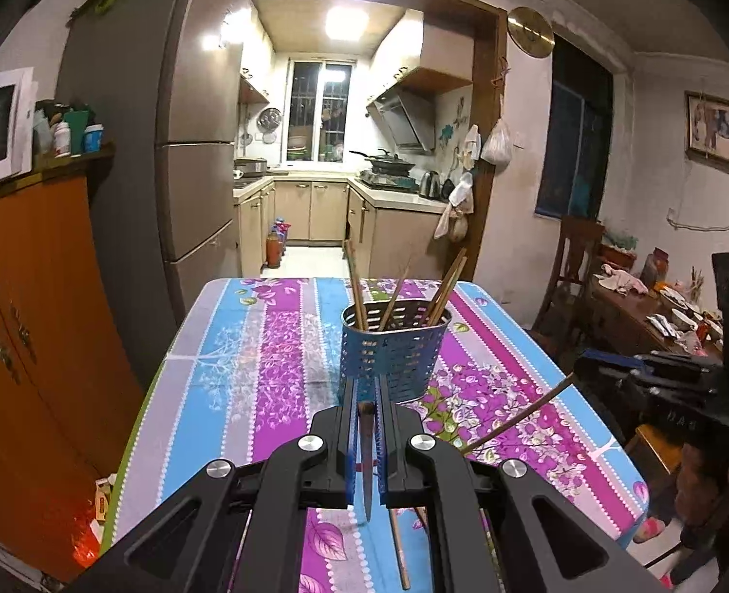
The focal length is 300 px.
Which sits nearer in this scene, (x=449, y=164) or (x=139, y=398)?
(x=139, y=398)

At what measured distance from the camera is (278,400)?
1.369ft

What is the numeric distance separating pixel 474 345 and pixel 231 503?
0.599 metres

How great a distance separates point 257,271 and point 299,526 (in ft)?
8.024

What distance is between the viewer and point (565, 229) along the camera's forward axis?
1683 mm

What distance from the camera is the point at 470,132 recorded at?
1.468 m

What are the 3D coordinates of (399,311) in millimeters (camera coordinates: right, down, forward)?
(51, 22, 443)

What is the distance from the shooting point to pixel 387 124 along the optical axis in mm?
2625

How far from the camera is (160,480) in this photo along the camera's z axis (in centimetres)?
25.6

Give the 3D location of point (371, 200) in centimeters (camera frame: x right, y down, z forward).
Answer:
(4.5, -58.9, 178.5)

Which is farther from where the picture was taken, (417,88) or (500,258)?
(417,88)

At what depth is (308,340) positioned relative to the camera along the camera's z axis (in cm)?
55.6

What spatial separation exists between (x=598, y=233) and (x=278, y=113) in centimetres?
338.6

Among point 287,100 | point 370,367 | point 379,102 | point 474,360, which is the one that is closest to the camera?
point 370,367

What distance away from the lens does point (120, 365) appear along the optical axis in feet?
2.456

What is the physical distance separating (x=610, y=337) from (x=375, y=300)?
3.577ft

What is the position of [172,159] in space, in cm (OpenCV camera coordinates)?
(-53.7, -38.7, 65.1)

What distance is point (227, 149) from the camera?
1046mm

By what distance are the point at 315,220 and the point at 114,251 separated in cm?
258.8

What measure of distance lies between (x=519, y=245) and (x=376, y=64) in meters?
2.382

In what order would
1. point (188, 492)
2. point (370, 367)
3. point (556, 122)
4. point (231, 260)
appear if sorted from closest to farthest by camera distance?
point (188, 492)
point (370, 367)
point (231, 260)
point (556, 122)

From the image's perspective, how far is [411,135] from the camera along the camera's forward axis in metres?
2.255
